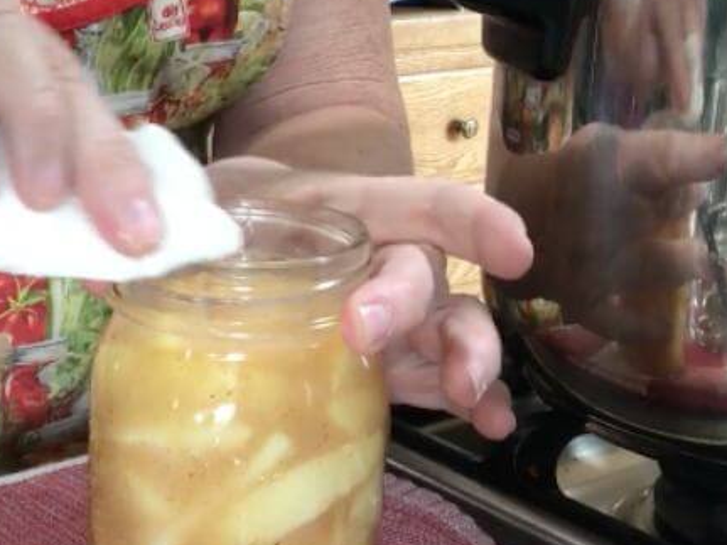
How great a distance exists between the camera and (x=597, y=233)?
0.49 meters

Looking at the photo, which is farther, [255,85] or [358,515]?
[255,85]

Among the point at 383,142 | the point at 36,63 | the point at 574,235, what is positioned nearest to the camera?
the point at 36,63

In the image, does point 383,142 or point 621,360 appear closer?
point 621,360

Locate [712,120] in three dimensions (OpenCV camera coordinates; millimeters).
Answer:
(107, -47, 453)

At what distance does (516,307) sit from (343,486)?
127mm

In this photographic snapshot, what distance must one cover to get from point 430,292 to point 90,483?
0.39 feet

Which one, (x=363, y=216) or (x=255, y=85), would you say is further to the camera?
(x=255, y=85)

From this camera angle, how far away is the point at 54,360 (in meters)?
0.66

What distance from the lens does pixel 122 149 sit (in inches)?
14.1

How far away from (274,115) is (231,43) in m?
0.08

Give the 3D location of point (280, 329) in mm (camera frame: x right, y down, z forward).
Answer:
(-23, 16, 415)

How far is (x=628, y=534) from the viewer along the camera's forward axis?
0.50 meters

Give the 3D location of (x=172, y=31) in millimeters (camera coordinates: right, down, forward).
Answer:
(-86, -108, 660)

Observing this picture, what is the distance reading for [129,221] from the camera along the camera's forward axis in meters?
0.36

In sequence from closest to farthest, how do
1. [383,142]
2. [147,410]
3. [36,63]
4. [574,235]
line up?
1. [36,63]
2. [147,410]
3. [574,235]
4. [383,142]

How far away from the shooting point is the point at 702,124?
0.46 meters

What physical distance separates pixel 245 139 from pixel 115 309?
0.34 metres

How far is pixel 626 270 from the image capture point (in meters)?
0.48

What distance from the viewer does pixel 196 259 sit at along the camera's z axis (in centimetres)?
39

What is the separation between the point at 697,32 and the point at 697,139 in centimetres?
3

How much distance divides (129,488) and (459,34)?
1.24 metres

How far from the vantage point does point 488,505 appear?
0.53m
